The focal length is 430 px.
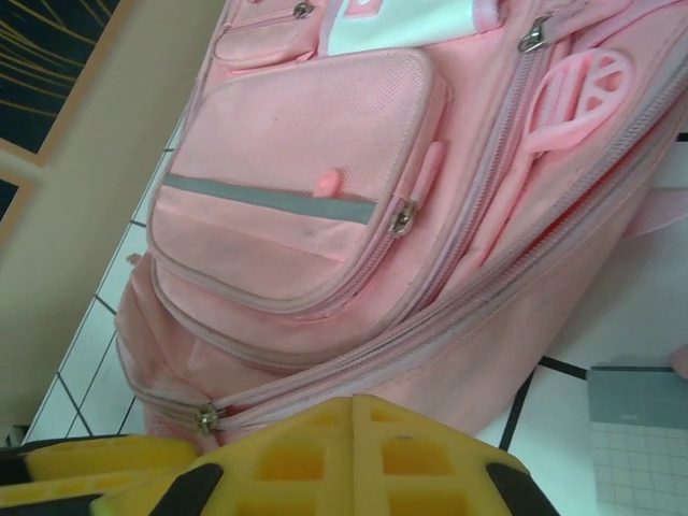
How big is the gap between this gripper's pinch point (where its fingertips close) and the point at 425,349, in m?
0.044

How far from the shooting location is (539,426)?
0.518 feet

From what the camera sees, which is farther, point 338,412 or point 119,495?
point 119,495

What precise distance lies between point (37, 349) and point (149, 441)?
0.447 metres

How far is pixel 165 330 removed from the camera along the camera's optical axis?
0.855 ft

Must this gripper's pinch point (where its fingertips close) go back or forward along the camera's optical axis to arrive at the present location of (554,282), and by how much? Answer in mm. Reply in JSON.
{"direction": "forward", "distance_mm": 28}

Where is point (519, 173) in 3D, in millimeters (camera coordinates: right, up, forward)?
(61, 31, 146)

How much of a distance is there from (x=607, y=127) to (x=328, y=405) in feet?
0.364

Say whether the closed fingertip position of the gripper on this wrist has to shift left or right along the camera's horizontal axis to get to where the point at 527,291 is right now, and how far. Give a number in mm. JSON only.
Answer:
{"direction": "right", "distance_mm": 51}

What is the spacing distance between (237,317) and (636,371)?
6.82 inches

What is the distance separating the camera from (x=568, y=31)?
0.146 m

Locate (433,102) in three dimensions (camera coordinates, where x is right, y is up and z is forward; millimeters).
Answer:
(38, 67, 179)

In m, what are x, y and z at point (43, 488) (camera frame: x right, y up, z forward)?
(-0.093, -0.070, 0.131)

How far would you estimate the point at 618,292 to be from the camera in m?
0.157

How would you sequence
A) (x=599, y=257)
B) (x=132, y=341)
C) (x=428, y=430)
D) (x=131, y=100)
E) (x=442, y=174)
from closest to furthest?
1. (x=428, y=430)
2. (x=599, y=257)
3. (x=442, y=174)
4. (x=132, y=341)
5. (x=131, y=100)

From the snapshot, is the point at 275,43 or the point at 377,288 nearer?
the point at 377,288

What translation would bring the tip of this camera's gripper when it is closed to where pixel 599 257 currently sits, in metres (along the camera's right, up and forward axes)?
(0.071, 0.036, 0.028)

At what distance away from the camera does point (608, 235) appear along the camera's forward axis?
0.393 ft

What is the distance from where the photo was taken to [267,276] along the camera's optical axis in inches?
8.22

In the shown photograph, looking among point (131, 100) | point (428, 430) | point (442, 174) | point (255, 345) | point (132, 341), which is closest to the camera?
point (428, 430)

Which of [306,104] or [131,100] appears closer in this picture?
[306,104]

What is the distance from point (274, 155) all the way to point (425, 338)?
155 millimetres

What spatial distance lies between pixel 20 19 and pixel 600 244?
0.618 meters

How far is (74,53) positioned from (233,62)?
32.4 centimetres

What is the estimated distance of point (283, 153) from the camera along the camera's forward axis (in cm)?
23.7

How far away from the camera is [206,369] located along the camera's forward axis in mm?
230

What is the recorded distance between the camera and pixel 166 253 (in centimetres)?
28.2
